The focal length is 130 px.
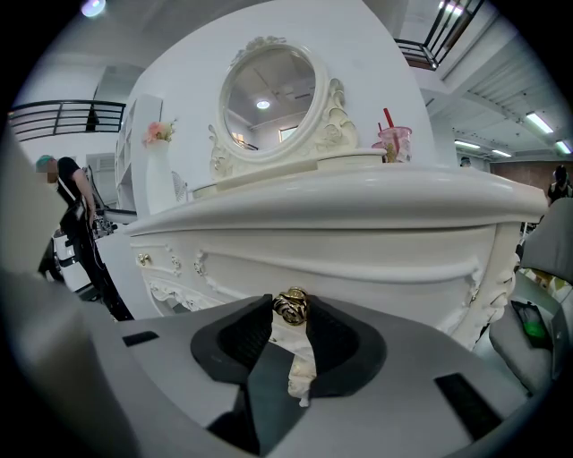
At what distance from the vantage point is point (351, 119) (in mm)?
352

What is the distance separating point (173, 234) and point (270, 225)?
0.698 feet

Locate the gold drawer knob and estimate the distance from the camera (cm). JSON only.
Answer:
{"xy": [292, 307], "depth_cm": 9.8}

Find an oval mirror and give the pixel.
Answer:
(268, 89)

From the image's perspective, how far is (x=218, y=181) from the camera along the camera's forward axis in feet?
1.512

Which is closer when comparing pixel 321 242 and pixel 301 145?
pixel 321 242

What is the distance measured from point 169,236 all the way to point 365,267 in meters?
0.294

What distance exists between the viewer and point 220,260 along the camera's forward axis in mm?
154

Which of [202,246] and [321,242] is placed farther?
[202,246]

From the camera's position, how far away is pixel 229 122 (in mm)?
525

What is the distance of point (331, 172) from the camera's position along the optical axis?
64 millimetres

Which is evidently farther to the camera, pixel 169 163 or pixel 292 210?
pixel 169 163

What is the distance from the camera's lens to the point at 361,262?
0.079m

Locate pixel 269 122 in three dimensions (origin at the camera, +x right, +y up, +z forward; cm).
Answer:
(-7.6, 46.5, 48.3)

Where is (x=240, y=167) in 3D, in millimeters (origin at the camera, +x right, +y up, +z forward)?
(-204, 272, 535)

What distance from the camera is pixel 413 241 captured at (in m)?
0.061

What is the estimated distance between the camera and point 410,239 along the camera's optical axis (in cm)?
6.2

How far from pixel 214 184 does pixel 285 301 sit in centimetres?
52.3
